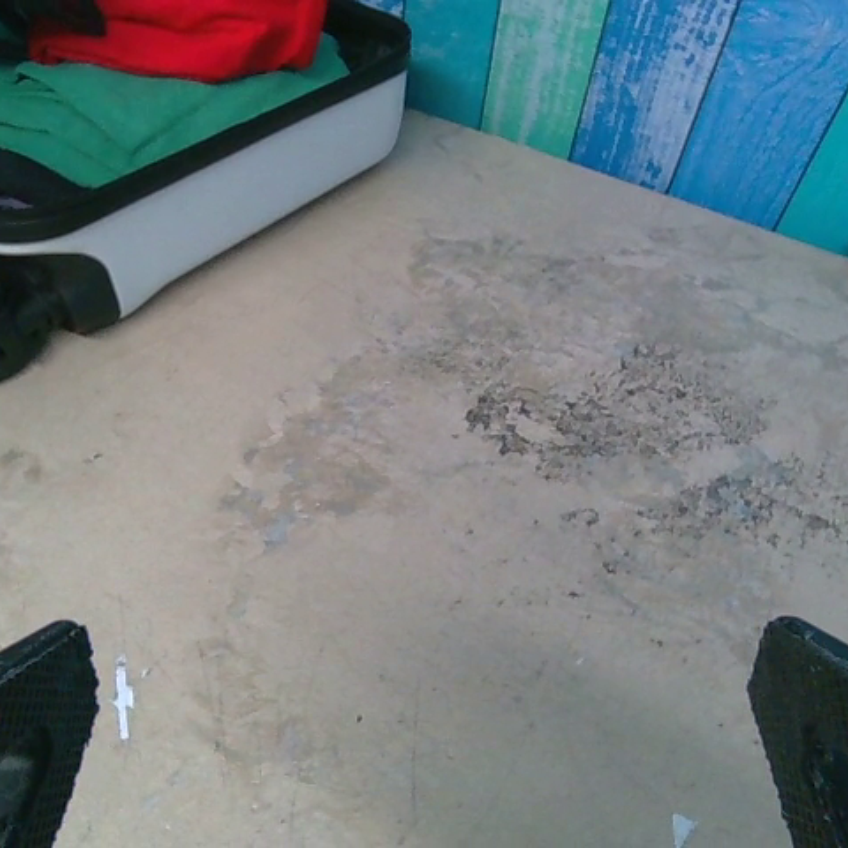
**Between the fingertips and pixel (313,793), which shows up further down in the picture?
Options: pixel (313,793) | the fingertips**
pixel (313,793)

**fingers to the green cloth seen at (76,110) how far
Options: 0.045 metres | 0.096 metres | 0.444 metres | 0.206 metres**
0.444 metres

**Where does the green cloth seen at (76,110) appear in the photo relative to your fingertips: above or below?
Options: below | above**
above

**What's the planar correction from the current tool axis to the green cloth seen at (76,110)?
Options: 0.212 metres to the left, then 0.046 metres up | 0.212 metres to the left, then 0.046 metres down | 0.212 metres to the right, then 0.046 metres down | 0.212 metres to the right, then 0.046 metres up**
0.212 metres to the left, then 0.046 metres up

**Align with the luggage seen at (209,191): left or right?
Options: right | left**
left

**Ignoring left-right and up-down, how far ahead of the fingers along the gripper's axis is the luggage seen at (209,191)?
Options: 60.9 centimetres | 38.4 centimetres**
38.4 centimetres

